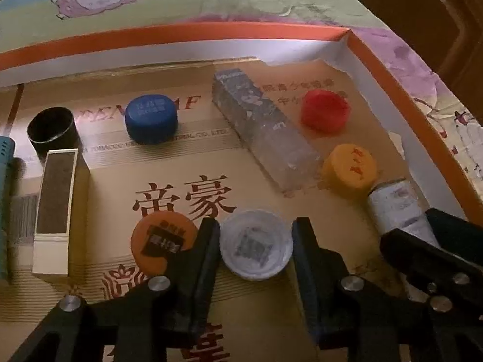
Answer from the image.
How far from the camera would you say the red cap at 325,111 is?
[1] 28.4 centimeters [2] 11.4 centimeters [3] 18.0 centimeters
3
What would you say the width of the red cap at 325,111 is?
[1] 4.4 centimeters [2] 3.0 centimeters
2
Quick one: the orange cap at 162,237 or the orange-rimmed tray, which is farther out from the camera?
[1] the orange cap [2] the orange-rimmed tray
2
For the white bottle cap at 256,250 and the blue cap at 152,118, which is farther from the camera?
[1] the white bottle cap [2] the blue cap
2
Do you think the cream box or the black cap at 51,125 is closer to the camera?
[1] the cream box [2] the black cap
1
